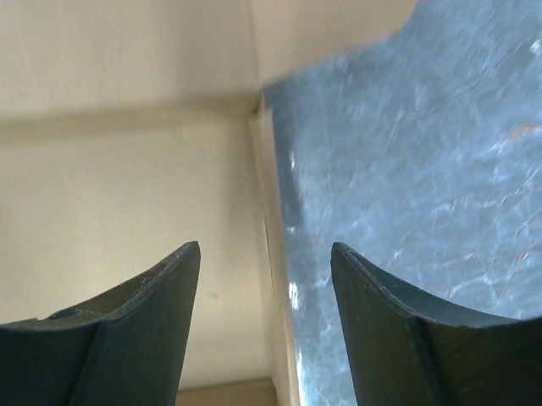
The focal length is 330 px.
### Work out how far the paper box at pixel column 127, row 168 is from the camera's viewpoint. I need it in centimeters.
approx. 18.9 cm

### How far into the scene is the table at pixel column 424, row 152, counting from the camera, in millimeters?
approx. 207 mm

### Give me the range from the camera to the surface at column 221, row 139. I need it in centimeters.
approx. 19.1 cm

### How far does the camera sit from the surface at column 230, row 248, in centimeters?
approx. 20.7 cm

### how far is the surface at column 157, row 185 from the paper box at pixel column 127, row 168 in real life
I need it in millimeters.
approx. 19 mm

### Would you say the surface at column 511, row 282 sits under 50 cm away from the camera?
yes

